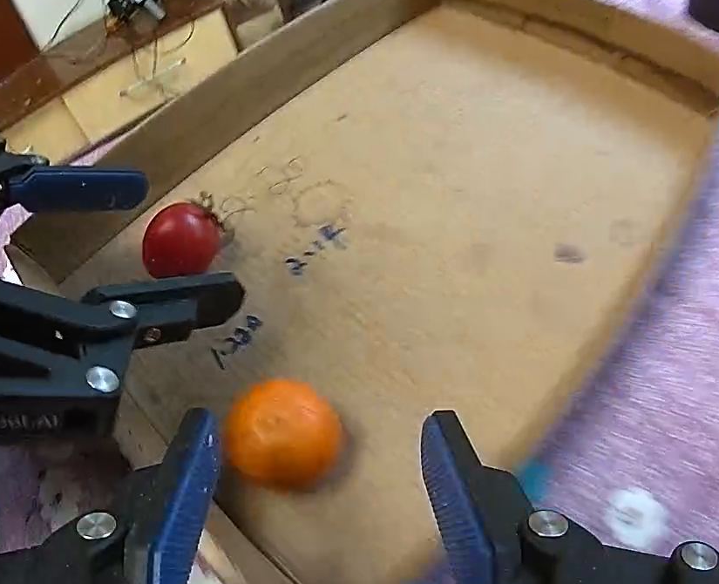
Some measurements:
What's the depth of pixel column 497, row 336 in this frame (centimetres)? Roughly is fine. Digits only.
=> 18
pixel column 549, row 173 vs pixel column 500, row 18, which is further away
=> pixel column 500, row 18
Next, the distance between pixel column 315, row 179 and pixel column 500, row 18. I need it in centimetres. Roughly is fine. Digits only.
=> 17
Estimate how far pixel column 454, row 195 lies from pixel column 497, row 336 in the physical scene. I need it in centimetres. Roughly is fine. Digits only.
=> 7
